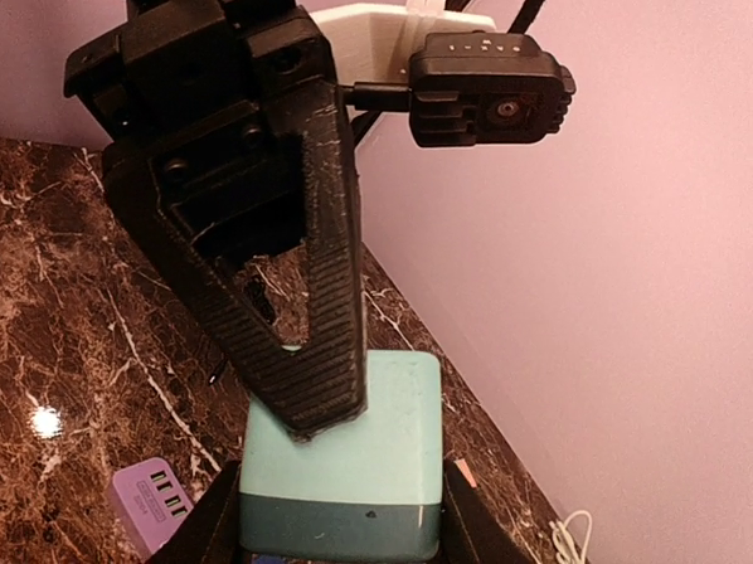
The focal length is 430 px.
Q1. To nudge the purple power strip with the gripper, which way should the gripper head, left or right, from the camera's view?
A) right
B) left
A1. B) left

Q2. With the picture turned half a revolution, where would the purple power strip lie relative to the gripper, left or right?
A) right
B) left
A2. A) right

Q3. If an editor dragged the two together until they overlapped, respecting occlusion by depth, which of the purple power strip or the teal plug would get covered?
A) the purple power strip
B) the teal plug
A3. A) the purple power strip

